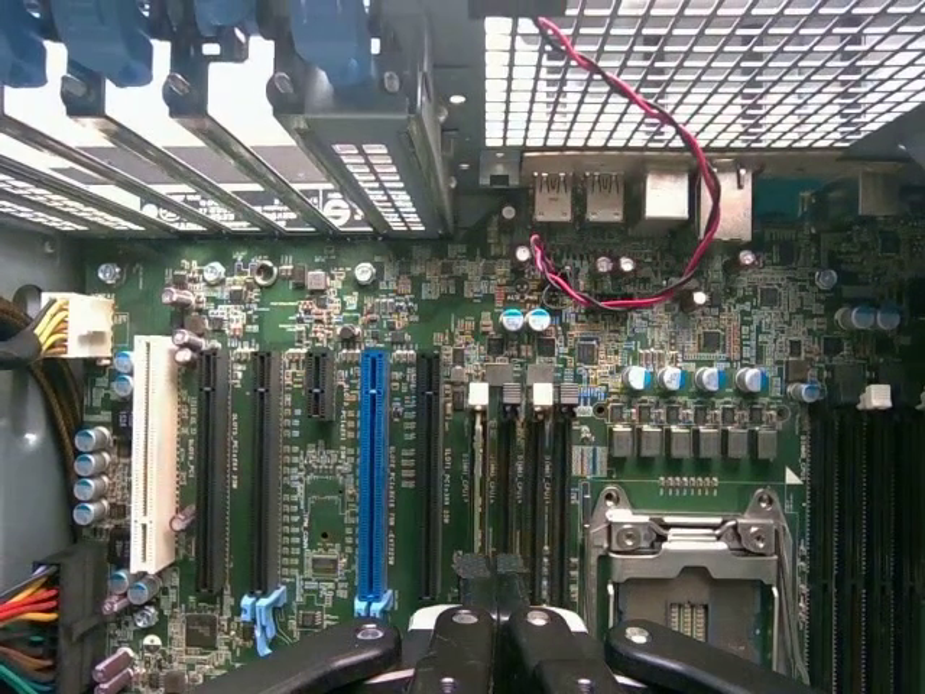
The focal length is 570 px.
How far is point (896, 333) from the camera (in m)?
0.208
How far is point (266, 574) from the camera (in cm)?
20.9
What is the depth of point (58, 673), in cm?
19.4
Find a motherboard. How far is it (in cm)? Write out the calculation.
Location: (367, 415)
Edges: (112, 454), (825, 436)
Size in the image = √((825 - 112)² + (454 - 436)²) = 713 px
Actual size ≈ 26.7 cm
Distance from the camera = focal length · actual size / size in the image = 570 · 26.7 / 713 = 21.3 cm
